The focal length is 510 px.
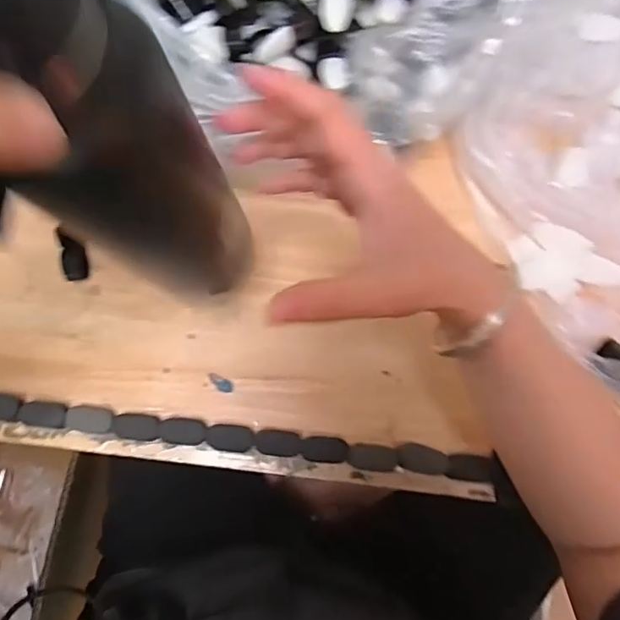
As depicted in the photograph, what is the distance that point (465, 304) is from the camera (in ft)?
0.829

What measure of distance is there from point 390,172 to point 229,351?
243 millimetres

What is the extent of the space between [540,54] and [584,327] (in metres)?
0.245

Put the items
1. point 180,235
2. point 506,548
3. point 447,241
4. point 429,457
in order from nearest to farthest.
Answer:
point 180,235, point 447,241, point 429,457, point 506,548

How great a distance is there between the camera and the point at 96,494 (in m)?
0.606

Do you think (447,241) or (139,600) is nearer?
(447,241)

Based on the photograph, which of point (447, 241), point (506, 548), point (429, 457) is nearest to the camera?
point (447, 241)

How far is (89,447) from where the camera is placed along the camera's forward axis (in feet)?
1.345

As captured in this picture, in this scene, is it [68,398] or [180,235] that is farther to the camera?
[68,398]

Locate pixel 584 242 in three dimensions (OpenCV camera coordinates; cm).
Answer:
(22.7, -5.7, 44.6)

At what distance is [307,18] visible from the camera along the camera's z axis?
417 mm

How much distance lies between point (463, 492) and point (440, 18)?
378 mm

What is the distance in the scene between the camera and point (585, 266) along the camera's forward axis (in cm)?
44.9

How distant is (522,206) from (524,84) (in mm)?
114

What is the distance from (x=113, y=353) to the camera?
16.97 inches

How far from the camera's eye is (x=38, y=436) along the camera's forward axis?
406mm

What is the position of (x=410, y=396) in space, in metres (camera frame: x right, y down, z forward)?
(0.082, 0.071, 0.433)

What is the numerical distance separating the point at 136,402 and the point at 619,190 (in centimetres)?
46.5

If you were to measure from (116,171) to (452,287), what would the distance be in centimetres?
16.1

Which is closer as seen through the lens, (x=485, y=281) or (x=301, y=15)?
(x=485, y=281)

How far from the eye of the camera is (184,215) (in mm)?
224

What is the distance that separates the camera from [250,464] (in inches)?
16.17

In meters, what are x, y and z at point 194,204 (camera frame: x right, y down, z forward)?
(-0.053, -0.049, 0.229)
